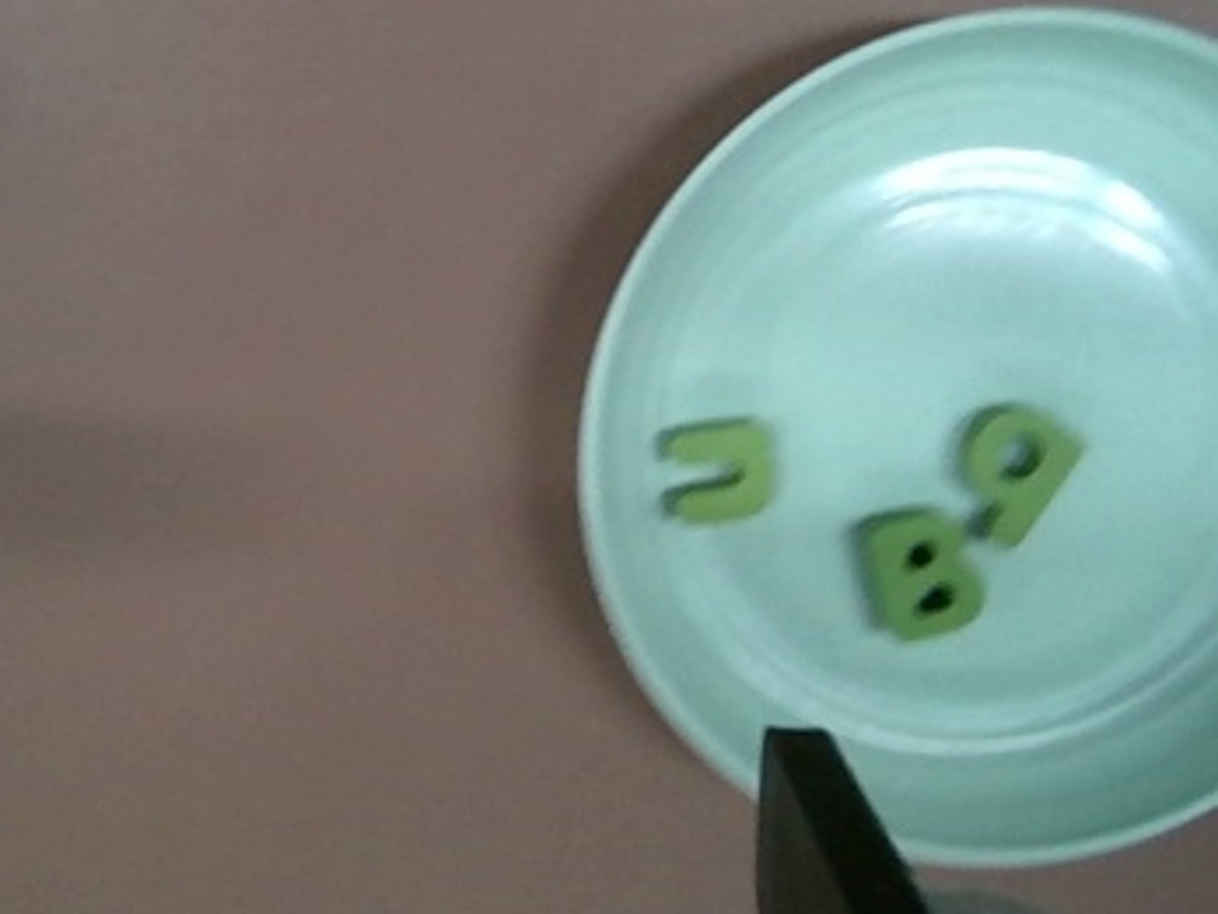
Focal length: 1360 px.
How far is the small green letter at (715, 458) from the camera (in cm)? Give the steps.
True span ≈ 2.4 cm
Endpoints: (712, 421), (721, 518)
Span in pixels = √((721 − 712)² + (518 − 421)²) = 97 px
Depth = focal length × true span ÷ span in pixels = 1360 × 2.4 ÷ 97 = 33.6 cm
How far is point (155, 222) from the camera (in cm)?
32.4
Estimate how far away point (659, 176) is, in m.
0.324
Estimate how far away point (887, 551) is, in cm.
32.3
